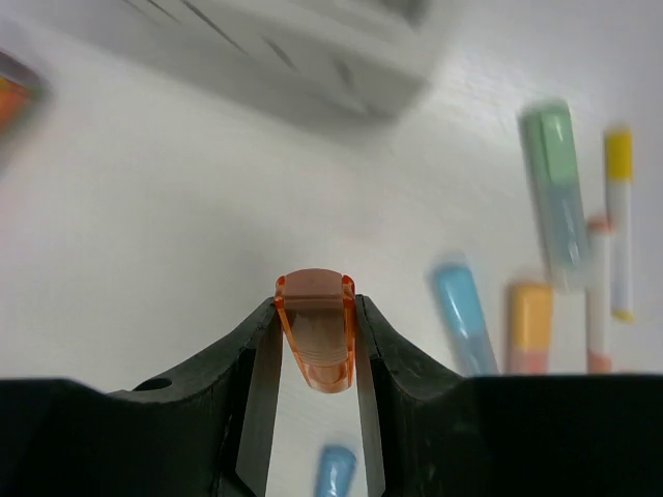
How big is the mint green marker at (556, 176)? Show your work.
Physical size ≈ 12.0 cm
Edges: (544, 104), (575, 288)
Apparent size = √((575 − 544)² + (288 − 104)²) = 187 px
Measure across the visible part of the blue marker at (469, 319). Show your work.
Physical size ≈ 2.3 cm
Edges: (448, 325), (482, 316)
Apparent size = √((482 − 448)² + (325 − 316)²) = 35 px
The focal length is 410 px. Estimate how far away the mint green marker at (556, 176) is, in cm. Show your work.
Depth = focal length × physical size ÷ apparent size = 410 × 12.0 ÷ 187 = 26.3 cm
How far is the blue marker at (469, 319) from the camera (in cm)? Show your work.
Depth = focal length × physical size ÷ apparent size = 410 × 2.3 ÷ 35 = 26.9 cm
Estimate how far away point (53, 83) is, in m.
0.267
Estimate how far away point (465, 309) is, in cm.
26.7
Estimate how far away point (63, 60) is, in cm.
26.3
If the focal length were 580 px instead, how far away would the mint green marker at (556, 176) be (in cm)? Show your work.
Depth = focal length × physical size ÷ apparent size = 580 × 12.0 ÷ 187 = 37.2 cm
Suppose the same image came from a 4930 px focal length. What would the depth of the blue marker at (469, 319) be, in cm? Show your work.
Depth = focal length × physical size ÷ apparent size = 4930 × 2.3 ÷ 35 = 324.0 cm
